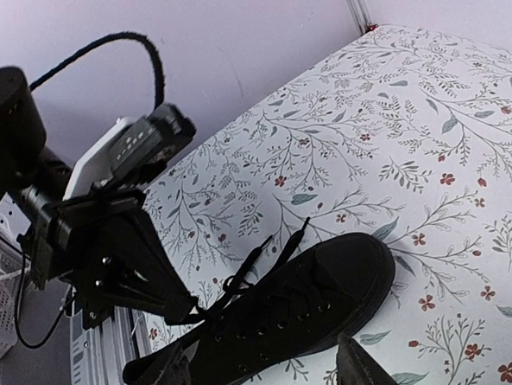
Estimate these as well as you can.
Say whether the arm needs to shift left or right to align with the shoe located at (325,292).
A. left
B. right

B

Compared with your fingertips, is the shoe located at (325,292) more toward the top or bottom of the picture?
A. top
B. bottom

A

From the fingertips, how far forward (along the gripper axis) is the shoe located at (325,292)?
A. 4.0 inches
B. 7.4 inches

A

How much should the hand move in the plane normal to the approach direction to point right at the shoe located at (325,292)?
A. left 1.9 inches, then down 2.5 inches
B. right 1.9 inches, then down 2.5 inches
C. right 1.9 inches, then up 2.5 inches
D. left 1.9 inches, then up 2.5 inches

B

